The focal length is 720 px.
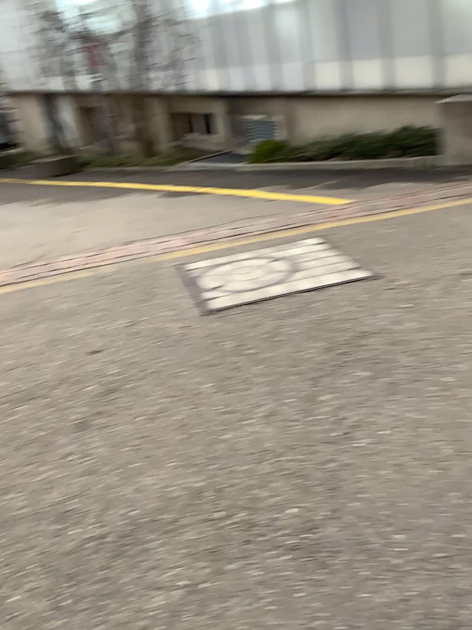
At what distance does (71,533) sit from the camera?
8.33 ft

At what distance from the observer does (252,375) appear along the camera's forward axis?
348cm

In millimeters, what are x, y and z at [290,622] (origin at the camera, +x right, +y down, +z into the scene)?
(149, 834, 2037)

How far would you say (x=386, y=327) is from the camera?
379 centimetres

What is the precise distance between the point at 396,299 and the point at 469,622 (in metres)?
2.38

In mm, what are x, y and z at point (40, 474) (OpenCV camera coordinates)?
(-773, 630, 2929)

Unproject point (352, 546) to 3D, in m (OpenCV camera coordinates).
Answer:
(0.36, 0.71, 2.27)

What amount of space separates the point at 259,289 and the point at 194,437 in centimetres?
170

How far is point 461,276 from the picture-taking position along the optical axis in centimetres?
437

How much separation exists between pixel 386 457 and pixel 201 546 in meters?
0.76

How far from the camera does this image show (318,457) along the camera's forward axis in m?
2.75

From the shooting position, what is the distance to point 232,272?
497 centimetres

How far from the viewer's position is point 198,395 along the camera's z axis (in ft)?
11.0

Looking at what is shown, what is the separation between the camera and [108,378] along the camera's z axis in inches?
145

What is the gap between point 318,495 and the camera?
2.54 m

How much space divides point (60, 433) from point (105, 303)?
1.64 meters
